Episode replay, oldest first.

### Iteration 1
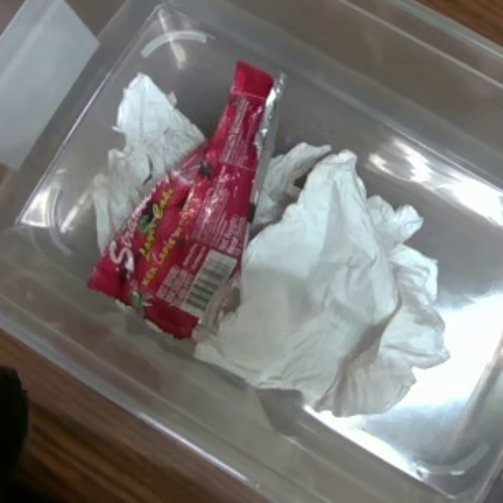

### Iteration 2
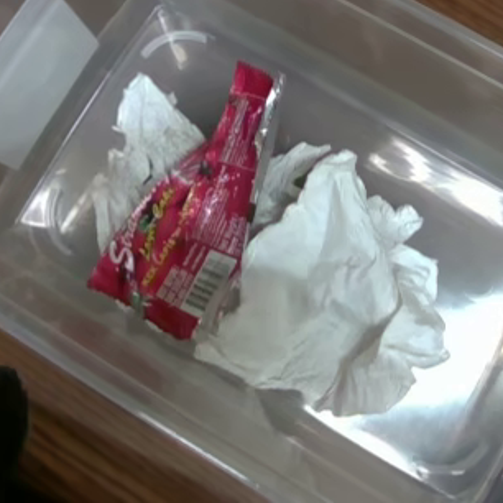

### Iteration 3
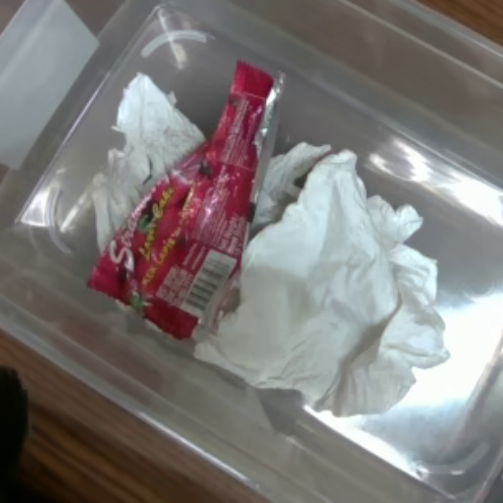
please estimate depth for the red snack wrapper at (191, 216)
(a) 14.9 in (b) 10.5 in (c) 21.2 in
b
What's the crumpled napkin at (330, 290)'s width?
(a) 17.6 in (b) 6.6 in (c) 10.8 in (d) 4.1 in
d
